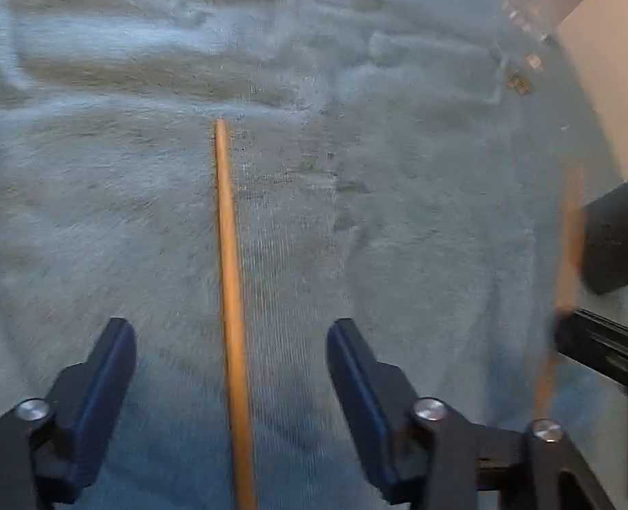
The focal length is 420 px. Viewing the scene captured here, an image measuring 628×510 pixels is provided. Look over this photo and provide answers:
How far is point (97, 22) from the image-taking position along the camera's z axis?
7.08 inches

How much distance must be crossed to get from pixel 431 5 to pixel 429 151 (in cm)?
17.3

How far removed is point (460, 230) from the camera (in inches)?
9.37

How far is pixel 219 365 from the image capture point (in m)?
0.16

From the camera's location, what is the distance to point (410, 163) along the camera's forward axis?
9.30 inches

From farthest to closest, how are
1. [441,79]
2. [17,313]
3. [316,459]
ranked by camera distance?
[441,79] → [316,459] → [17,313]

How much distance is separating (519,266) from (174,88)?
234 mm

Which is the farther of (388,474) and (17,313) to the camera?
(17,313)

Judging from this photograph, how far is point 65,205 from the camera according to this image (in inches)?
5.90

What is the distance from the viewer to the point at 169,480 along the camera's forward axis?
0.455 feet

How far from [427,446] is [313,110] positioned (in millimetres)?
184

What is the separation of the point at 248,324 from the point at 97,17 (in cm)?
18.4

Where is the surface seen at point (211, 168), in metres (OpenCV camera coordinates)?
(-0.046, -0.039, 0.183)

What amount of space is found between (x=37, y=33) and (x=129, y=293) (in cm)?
15.2

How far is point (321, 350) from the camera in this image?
18.1 centimetres

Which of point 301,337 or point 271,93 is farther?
point 271,93

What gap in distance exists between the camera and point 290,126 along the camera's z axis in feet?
0.68

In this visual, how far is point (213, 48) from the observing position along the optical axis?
0.20 m

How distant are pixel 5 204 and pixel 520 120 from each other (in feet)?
1.19

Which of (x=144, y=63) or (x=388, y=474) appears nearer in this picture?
(x=388, y=474)

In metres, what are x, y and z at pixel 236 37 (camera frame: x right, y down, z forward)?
(-0.040, -0.124, 0.214)

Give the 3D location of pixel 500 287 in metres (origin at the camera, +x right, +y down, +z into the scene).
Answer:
(0.115, 0.021, 0.240)

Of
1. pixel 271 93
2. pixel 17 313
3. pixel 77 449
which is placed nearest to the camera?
pixel 77 449
